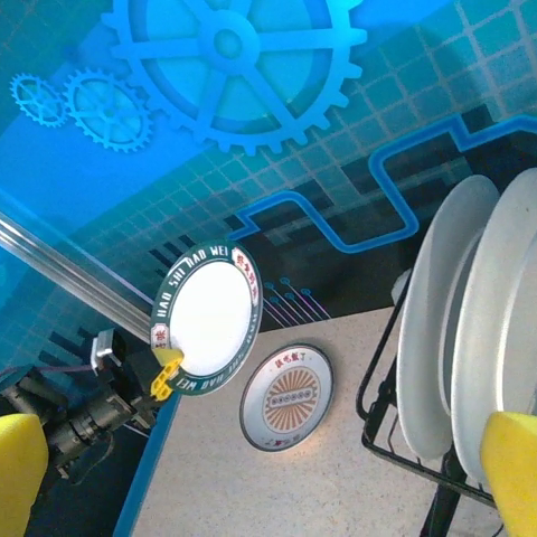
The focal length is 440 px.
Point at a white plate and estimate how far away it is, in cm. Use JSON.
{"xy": [439, 276], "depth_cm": 25.0}
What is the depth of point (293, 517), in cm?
63.3
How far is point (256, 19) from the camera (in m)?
0.44
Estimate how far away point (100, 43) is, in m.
0.51
